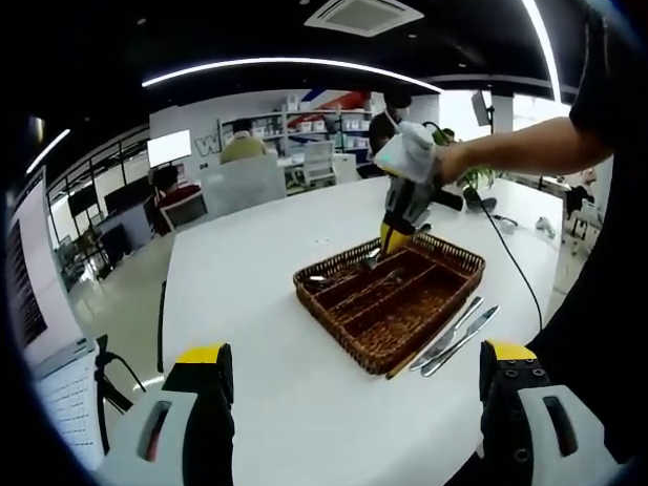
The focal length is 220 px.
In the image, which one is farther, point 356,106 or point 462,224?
point 356,106

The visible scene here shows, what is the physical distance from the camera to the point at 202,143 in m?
4.309

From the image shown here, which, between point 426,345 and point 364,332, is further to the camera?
point 364,332

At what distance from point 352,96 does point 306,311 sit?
6341 mm

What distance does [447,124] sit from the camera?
14.307ft

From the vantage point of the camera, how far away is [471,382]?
8.51 inches

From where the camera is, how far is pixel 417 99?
487.4cm

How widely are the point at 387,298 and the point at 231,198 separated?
101.4 cm

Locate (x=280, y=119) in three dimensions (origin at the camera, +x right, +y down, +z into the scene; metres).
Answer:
(-1.129, -3.048, 4.811)

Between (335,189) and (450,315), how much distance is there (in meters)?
1.007

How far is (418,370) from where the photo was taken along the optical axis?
260mm

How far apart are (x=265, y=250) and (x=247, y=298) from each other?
0.219m

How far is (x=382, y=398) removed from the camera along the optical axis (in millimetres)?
233

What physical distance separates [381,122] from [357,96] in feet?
15.785

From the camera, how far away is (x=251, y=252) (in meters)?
0.643

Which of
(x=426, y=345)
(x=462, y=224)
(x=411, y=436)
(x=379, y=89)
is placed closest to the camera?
(x=411, y=436)

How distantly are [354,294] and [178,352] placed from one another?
0.372 m

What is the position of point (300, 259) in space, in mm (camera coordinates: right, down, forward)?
(-60, 43, 576)

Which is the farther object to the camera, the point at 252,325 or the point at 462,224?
the point at 462,224

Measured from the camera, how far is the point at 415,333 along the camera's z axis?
272 mm

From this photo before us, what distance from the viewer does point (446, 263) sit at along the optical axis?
47.1 cm

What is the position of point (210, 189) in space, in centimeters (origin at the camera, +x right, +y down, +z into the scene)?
(-60.3, -28.3, 104.0)

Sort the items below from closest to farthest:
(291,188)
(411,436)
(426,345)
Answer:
(411,436) → (426,345) → (291,188)
